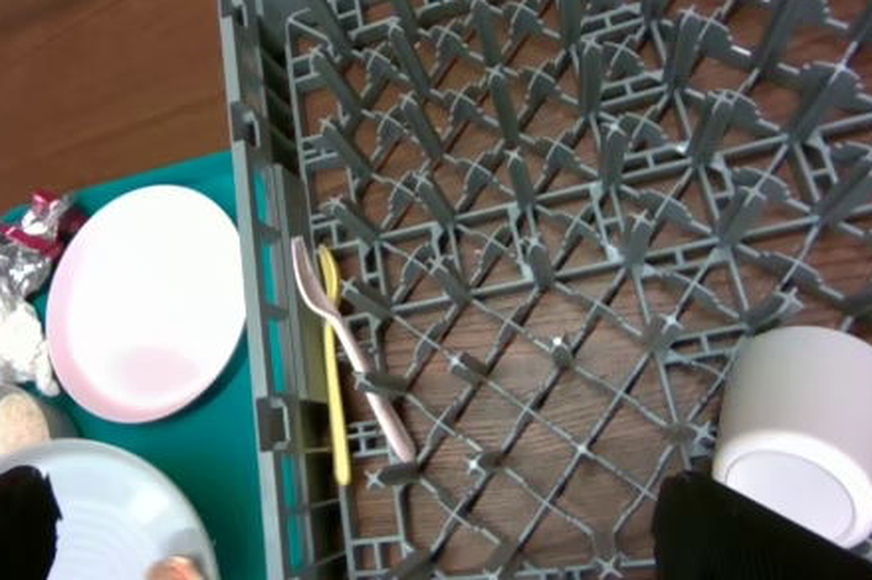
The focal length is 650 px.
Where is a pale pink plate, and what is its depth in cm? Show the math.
Pixel: (145, 307)
Edge pixels: (136, 191), (152, 419)
Apparent span = √((152 - 136)² + (419 - 191)²) = 229 px
Physical span ≈ 18.4 cm
Distance from the camera = focal length × physical span / apparent span = 650 × 18.4 / 229 = 52.2 cm
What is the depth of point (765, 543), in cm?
7.0
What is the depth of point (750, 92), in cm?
39.1
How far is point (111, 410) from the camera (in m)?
0.486
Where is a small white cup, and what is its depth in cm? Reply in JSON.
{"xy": [819, 398], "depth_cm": 26.5}
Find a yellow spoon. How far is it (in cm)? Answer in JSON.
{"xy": [329, 270], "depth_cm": 43.9}
